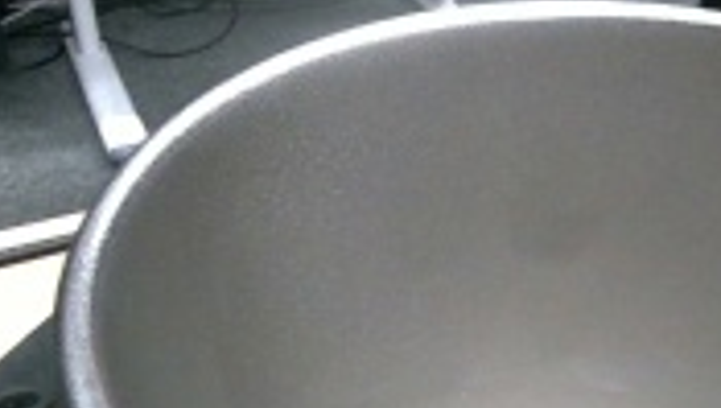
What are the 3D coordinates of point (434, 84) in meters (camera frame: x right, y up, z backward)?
(0.008, 0.012, -0.091)

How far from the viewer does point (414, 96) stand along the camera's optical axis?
0.298ft

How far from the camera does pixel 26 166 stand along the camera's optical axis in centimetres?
151.2

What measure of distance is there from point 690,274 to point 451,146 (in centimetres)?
3.1

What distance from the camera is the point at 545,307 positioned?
0.104 m

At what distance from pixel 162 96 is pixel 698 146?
163.7cm

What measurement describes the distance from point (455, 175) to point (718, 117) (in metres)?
0.029

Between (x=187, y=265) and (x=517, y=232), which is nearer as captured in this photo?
(x=187, y=265)

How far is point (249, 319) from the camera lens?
87 millimetres

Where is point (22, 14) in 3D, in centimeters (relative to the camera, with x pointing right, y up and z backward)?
(-62.7, 35.8, -183.2)

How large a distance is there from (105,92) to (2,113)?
17.4 centimetres

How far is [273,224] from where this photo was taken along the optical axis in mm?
87

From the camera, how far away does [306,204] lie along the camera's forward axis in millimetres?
89

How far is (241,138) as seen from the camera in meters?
0.082

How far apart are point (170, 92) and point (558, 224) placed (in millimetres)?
1644

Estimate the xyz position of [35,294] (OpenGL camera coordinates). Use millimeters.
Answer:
(-121, -35, -365)

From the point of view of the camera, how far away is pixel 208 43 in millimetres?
1838

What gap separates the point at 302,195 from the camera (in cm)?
8.8

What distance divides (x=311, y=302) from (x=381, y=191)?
13mm
